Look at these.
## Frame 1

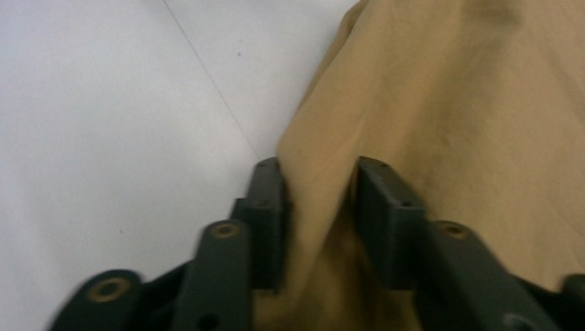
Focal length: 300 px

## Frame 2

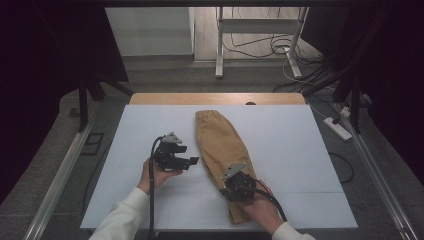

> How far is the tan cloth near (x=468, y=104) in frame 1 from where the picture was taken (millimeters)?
112
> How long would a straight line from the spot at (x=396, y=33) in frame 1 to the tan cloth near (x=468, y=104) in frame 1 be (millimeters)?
39
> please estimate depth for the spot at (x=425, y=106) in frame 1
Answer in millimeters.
114
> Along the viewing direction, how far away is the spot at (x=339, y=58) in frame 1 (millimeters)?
103
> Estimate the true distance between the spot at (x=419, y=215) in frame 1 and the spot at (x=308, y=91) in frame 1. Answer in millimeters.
74
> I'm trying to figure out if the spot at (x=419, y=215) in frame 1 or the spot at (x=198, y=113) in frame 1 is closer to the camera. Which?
spot at (x=419, y=215) in frame 1
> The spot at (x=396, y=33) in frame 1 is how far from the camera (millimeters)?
117
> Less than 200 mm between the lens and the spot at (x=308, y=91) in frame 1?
yes
